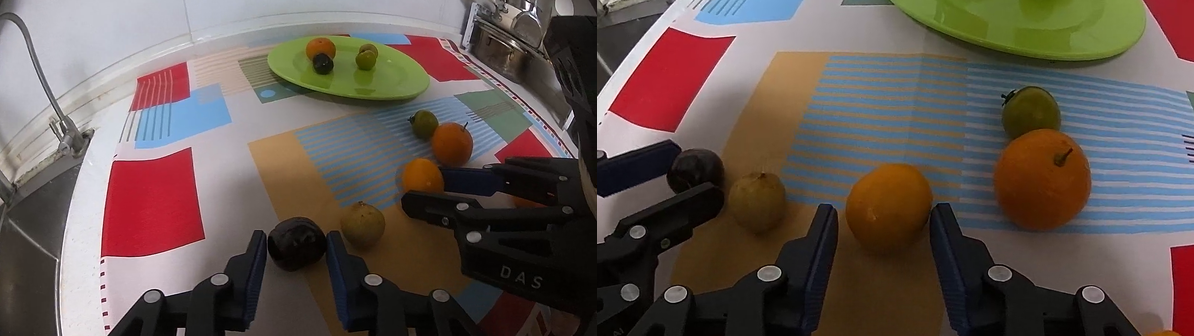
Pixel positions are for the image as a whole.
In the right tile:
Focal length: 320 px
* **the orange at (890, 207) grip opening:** 35 mm.
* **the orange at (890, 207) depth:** 111 mm.
